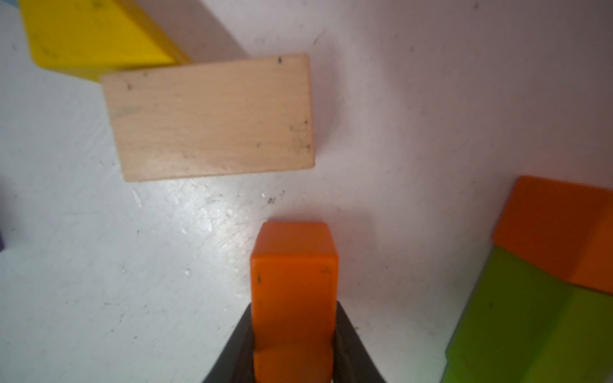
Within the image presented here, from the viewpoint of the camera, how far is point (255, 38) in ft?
0.265

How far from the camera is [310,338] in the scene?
0.072 metres

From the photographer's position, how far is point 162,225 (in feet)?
0.330

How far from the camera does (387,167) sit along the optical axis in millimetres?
92

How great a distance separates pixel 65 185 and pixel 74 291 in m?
0.052

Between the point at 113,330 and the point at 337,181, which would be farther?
the point at 113,330

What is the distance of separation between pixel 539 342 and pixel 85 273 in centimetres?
19.3

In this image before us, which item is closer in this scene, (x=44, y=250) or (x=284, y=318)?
(x=284, y=318)

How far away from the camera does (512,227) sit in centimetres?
8.7

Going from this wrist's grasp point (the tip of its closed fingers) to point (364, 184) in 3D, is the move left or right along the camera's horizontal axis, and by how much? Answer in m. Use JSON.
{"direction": "right", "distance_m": 0.029}

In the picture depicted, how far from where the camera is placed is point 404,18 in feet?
0.264

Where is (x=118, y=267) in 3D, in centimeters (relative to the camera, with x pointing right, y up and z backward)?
(-8.8, -3.5, -10.6)

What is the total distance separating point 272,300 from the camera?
2.74 inches

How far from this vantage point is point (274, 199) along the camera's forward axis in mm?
97

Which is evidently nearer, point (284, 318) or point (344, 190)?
point (284, 318)

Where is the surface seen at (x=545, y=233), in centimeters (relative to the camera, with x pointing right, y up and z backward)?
(8.8, -1.4, -7.6)

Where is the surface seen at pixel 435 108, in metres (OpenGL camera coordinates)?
(0.056, 0.031, -0.087)

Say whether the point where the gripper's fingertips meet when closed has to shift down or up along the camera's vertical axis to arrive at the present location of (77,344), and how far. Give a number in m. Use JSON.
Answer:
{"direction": "down", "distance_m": 0.028}

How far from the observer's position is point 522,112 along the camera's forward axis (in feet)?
0.284

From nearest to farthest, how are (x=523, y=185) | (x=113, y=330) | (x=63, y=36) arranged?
(x=63, y=36)
(x=523, y=185)
(x=113, y=330)

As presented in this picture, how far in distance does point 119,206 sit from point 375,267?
123 mm

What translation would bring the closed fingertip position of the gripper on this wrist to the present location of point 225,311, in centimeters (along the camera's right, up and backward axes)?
(-3.7, -0.8, -1.6)

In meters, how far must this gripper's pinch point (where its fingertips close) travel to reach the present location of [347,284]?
0.028

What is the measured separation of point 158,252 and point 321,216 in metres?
0.080

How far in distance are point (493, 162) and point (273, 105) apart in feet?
0.311

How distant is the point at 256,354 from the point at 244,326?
0.48 inches

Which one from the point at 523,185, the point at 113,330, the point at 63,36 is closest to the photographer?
the point at 63,36
